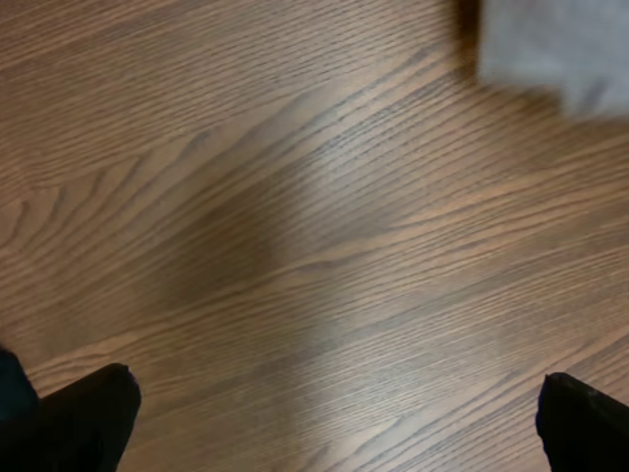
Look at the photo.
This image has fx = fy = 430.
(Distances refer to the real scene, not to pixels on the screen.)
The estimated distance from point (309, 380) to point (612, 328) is 27.2cm.
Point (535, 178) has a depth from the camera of 33.8cm.
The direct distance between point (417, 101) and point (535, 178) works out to 11.7cm.
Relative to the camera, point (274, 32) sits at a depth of 31.7cm.
